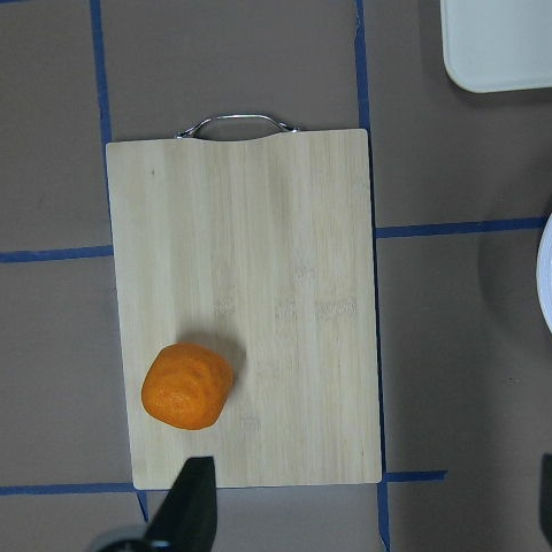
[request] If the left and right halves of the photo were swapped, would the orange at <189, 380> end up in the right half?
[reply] yes
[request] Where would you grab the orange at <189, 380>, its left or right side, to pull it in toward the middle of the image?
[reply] right
